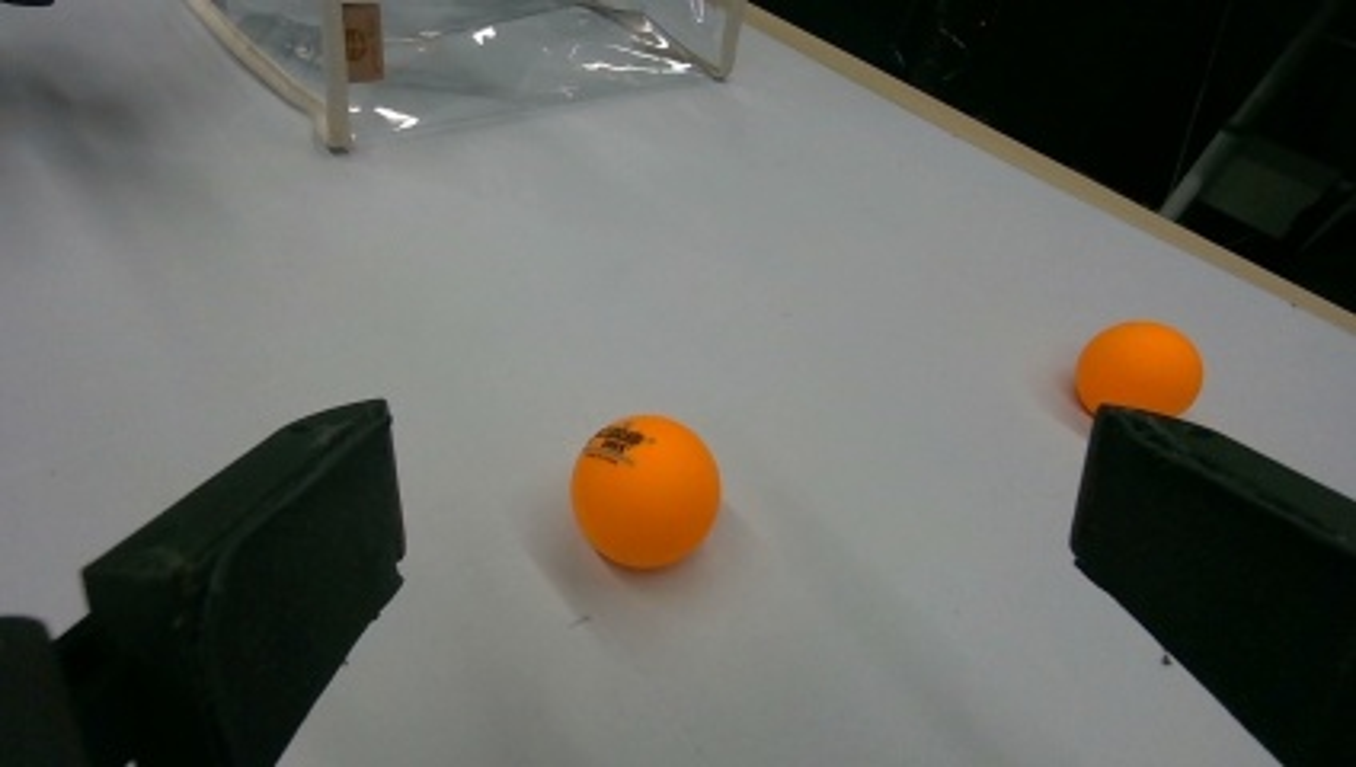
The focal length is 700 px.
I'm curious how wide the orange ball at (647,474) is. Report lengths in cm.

about 3.6 cm

